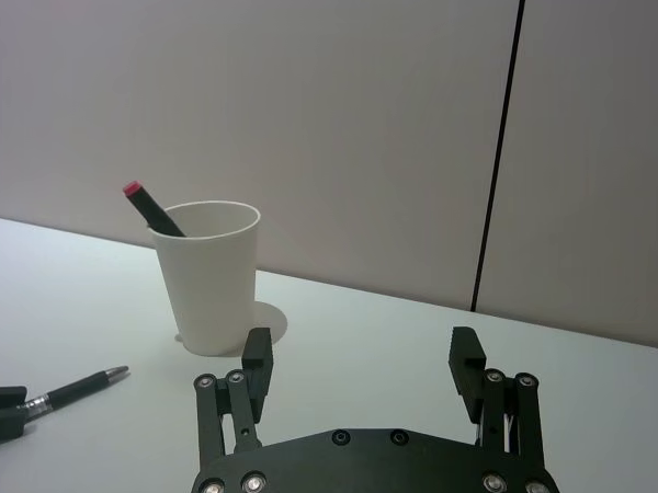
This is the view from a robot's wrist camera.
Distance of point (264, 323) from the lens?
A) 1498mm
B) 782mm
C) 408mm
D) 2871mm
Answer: C)
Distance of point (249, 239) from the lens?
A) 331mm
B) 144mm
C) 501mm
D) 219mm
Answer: A)
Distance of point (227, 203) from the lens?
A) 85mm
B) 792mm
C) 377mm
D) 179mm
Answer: C)
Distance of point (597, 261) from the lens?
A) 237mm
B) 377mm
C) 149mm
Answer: B)
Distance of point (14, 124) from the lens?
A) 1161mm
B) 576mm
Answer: B)
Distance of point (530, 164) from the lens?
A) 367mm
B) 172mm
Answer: A)
